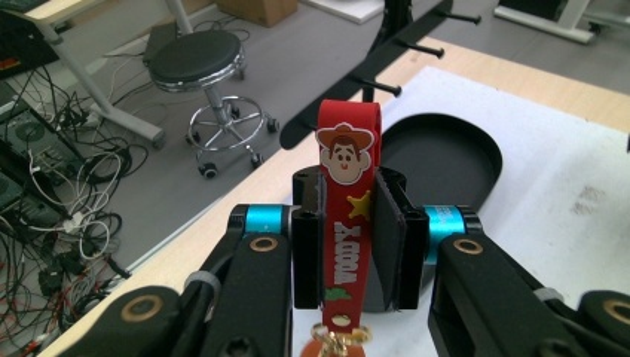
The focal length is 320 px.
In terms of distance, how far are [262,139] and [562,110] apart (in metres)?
1.115

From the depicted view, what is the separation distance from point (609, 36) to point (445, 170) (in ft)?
6.318

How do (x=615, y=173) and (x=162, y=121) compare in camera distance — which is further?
(x=162, y=121)

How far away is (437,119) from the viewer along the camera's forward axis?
45.8cm

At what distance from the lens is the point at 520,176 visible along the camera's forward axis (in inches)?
16.20

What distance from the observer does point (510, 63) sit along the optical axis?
58.8 cm

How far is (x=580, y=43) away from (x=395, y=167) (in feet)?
6.022

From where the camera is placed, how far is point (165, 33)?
6.705ft

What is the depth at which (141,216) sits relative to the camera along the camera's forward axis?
1.227m

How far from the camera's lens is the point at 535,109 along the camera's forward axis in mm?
483

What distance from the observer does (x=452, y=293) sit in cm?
6.5

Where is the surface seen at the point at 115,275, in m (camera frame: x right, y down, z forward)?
(-0.672, 0.333, 1.081)

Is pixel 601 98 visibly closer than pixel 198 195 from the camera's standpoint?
Yes

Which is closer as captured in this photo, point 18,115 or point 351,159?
point 351,159

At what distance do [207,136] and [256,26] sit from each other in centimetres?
106.9

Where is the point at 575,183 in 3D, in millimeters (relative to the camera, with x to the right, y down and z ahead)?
(325, 8, 396)

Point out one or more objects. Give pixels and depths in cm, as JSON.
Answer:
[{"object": "red keychain strap", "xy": [346, 216], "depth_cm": 9.5}]

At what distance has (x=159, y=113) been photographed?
1.618m
